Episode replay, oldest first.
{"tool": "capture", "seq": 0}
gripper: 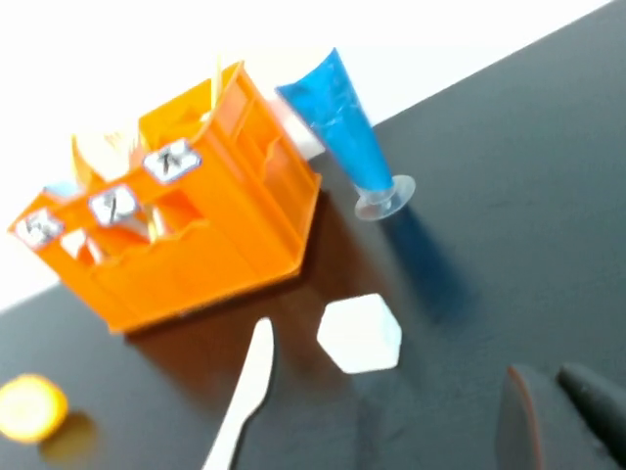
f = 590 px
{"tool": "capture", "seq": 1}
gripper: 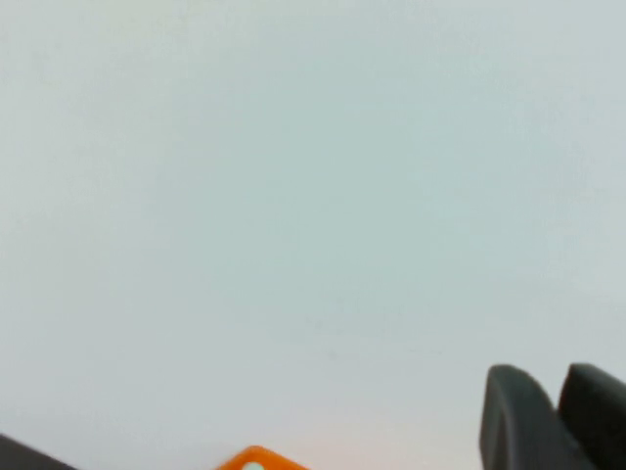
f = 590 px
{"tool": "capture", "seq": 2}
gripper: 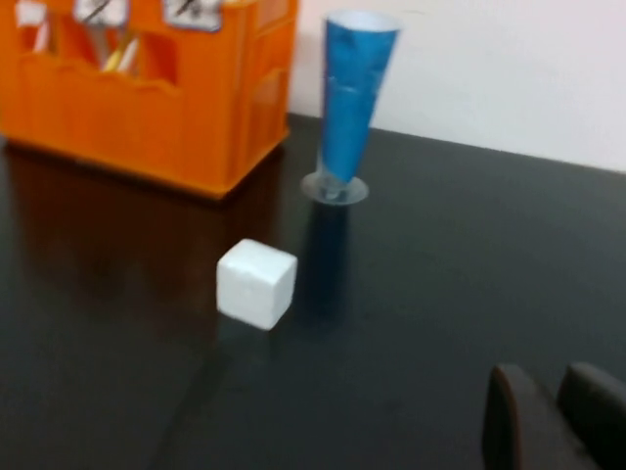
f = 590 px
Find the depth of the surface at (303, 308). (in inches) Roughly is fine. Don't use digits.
Thirteen inches.
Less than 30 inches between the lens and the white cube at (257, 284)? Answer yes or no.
Yes.
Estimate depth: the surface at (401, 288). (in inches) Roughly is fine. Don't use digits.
Fourteen inches.
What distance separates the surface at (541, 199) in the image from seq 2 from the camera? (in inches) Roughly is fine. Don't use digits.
Twenty inches.
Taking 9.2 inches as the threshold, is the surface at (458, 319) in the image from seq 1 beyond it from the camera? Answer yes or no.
Yes.
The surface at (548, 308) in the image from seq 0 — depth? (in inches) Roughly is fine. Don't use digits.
Twelve inches.
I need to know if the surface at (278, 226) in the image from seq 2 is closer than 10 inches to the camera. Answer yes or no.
No.
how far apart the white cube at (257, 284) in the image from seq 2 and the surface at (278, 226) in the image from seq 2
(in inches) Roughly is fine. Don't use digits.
Four inches.
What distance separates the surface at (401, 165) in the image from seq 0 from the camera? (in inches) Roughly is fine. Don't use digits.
Twenty inches.
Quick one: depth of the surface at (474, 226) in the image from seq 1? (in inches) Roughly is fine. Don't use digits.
Sixteen inches.
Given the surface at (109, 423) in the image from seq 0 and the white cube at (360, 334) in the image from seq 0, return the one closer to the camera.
The white cube at (360, 334) in the image from seq 0.
